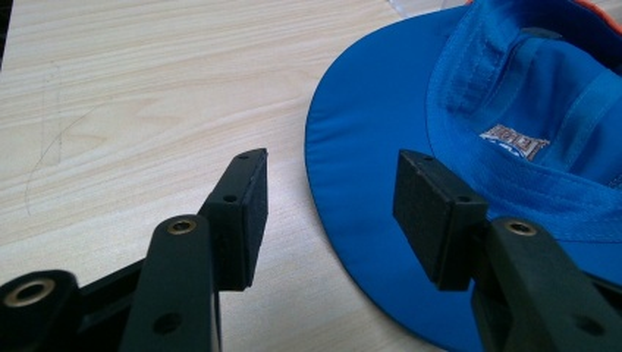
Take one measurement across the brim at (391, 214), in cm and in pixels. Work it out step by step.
Actual size ≈ 13.6 cm
Edge pixels: (383, 28), (396, 320)
Size in the image = √((396 − 383)² + (320 − 28)²) = 292 px
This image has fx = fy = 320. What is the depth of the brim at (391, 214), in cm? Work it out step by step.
Distance = focal length × actual size ÷ size in the image = 320 × 13.6 ÷ 292 = 14.9 cm
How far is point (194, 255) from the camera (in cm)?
6.3
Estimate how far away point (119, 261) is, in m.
0.139
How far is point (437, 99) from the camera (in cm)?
17.2
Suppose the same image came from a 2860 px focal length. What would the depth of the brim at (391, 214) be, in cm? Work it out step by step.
Distance = focal length × actual size ÷ size in the image = 2860 × 13.6 ÷ 292 = 133.2 cm
